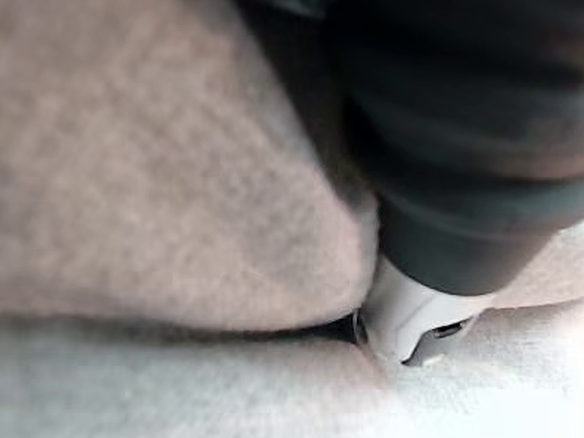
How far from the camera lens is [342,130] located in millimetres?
70

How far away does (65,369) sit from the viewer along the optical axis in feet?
0.23

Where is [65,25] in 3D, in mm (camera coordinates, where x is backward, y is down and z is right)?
(-54, -21, -25)

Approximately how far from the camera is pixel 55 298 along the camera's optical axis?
0.07 m

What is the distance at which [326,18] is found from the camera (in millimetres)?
75

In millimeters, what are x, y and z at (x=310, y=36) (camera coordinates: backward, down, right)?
(-73, -29, 3)

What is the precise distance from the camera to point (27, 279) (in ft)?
0.22

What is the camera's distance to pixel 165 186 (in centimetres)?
6.3

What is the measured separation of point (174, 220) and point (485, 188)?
0.04 m

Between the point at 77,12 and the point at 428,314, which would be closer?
the point at 77,12

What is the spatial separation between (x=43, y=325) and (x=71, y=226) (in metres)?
0.02

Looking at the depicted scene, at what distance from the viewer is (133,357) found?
7.3 cm

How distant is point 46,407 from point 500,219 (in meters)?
0.07

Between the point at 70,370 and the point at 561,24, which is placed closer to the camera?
the point at 561,24

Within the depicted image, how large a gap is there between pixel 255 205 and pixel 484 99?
0.112 ft

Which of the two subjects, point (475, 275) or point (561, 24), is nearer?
point (561, 24)

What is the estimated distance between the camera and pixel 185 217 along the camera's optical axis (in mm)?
66

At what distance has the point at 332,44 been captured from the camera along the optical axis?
0.07 meters

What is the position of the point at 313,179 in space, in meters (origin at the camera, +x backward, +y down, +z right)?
(-0.068, -0.006, 0.003)
